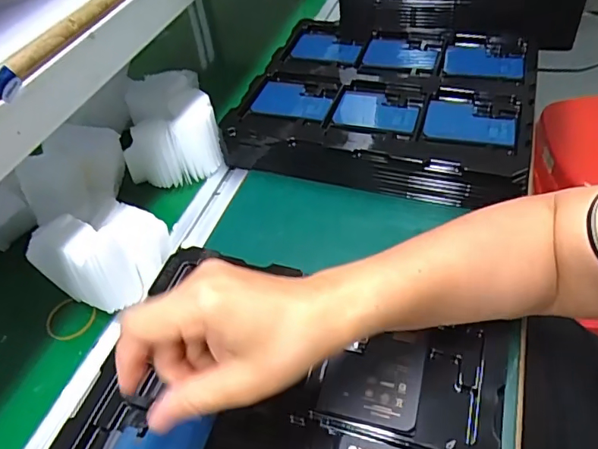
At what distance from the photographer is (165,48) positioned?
1121mm

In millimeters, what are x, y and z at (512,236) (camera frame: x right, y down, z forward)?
(145, 8, 338)

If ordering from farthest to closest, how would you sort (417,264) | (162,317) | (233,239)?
(233,239) → (417,264) → (162,317)

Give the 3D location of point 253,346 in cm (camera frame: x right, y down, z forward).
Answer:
(-2.4, 6.4, 26.1)

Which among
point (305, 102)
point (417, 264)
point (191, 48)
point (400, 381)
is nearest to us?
point (417, 264)

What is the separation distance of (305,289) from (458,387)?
0.14 metres

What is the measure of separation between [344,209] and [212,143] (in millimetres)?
167

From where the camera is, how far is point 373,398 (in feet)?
1.12

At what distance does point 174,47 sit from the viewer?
1.12m

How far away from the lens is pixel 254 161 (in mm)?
549

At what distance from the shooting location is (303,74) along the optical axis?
61.2cm

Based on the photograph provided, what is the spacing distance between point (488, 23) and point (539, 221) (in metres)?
0.44

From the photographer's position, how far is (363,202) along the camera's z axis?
0.52 metres

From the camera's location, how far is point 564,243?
33.5 cm

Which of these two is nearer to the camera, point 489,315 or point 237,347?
point 237,347

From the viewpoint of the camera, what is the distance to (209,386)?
26.5 centimetres

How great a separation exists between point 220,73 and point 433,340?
0.99 metres

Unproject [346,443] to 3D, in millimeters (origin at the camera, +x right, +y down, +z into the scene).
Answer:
(31, 143, 325)

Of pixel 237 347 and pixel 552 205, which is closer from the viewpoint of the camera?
pixel 237 347

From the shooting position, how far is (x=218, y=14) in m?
1.02

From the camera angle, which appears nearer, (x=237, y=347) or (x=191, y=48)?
(x=237, y=347)

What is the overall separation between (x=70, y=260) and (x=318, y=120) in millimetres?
292

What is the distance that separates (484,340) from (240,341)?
19.5cm
